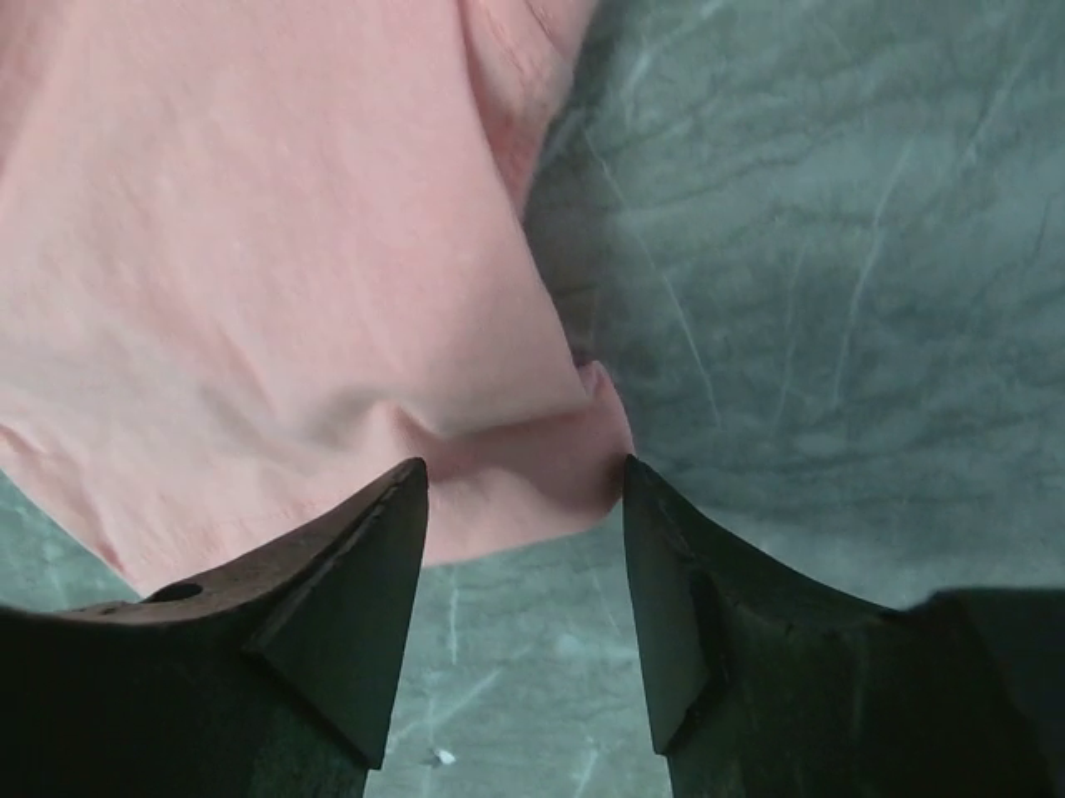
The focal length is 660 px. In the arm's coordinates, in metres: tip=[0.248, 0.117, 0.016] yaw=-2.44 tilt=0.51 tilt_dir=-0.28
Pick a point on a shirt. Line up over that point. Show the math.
Shirt: at (549, 466)
Spot straight below the gripper: (522, 476)
Offset right in the picture ≈ 0.007 m
Offset up in the picture ≈ 0.003 m
Picture right, in the arm's axes = (cos(yaw), sin(yaw)) = (cos(-2.44), sin(-2.44)) = (-0.764, -0.645)
Picture up, in the arm's axes = (-sin(yaw), cos(yaw)) = (0.645, -0.764)
Move = offset right · picture right + offset up · picture up = 0.007 · (-0.764, -0.645) + 0.003 · (0.645, -0.764) = (-0.003, -0.007) m
Target = tip + move = (0.248, 0.117) + (-0.003, -0.007) = (0.245, 0.110) m
Length of the move = √((-0.003)² + (-0.007)²) = 0.008 m
Lined up already (within 0.02 m)? 0.008 < 0.02, so yes
